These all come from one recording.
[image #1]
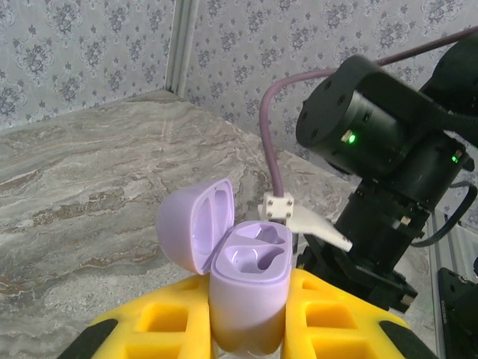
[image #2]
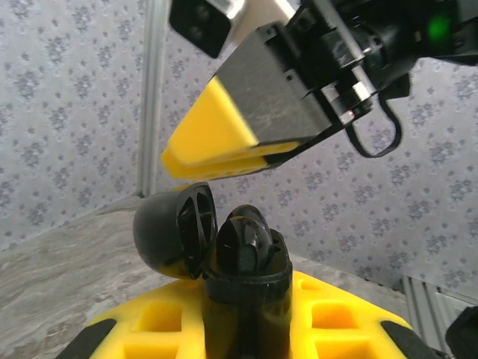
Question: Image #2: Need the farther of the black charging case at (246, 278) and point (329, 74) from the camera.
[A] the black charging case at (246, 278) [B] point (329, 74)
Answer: B

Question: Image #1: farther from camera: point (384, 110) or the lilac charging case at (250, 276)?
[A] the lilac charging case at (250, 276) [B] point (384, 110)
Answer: B

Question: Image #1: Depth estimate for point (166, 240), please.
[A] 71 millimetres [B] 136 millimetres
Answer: A

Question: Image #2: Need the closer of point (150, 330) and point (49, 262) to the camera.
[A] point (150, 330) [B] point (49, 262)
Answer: A

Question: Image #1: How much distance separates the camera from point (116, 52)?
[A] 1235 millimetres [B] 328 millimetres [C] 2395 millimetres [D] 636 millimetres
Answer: D

